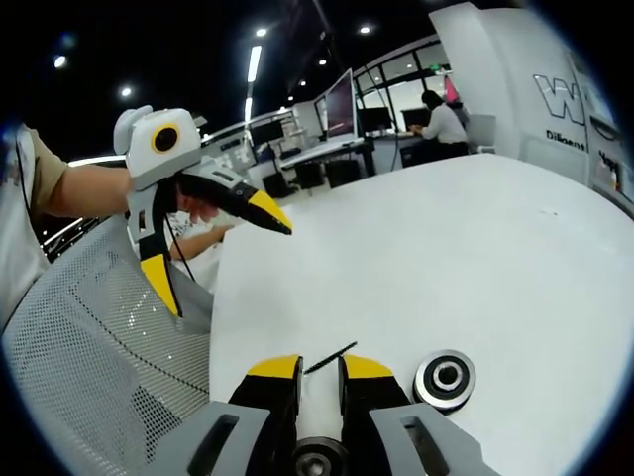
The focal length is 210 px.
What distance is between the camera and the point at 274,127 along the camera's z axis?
2.91 metres

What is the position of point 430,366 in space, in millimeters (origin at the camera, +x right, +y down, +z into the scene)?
(70, 73, 105)

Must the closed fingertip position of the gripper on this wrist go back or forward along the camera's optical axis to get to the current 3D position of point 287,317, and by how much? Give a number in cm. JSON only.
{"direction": "forward", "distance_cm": 7.7}

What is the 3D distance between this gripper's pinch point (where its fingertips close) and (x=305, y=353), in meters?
0.05

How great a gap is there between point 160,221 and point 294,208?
1.210 ft

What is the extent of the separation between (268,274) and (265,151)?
359.7cm

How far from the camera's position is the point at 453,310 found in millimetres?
154

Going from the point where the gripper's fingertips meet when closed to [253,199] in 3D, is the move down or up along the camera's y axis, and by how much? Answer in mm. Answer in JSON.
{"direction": "up", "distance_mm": 105}

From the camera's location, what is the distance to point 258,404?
62 millimetres

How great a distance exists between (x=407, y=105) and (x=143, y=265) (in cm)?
403.3

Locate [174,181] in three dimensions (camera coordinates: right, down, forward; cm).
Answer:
(-14.9, -7.1, 17.0)

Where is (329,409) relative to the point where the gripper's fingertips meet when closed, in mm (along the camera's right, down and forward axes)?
(3, 47, -11)

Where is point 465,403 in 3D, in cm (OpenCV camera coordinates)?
(9.3, 9.7, 8.2)

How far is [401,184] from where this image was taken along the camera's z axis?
47.1 centimetres

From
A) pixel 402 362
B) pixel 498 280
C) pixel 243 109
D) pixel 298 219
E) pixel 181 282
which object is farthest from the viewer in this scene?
pixel 243 109

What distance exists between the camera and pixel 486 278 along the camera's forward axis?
167 mm

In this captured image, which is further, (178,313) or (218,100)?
(218,100)

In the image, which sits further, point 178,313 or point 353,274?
point 353,274

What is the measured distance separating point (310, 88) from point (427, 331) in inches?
207.04

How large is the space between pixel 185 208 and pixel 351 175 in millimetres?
2265

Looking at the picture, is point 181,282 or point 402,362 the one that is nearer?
point 402,362

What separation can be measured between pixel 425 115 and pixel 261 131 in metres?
2.53

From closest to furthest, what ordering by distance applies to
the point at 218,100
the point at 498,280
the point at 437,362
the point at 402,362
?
the point at 437,362, the point at 402,362, the point at 498,280, the point at 218,100

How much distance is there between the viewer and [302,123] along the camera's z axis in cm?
426.6

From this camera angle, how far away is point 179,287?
234mm

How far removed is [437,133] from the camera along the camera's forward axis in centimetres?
148.0

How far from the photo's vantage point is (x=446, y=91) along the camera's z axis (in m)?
1.43
